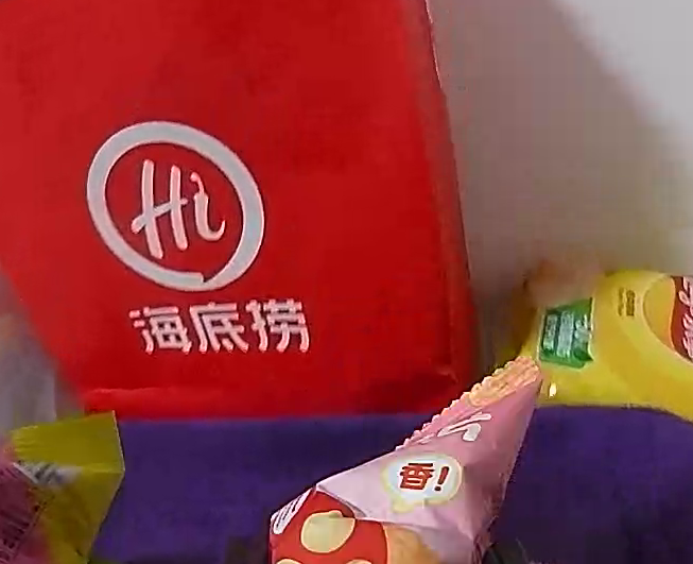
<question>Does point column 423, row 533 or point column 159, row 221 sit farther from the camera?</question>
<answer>Point column 159, row 221.</answer>
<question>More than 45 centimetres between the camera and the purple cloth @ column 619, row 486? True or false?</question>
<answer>False.</answer>
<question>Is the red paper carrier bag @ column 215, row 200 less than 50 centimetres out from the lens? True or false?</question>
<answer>True.</answer>
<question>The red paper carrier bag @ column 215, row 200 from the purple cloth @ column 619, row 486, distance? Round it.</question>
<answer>22 centimetres.</answer>
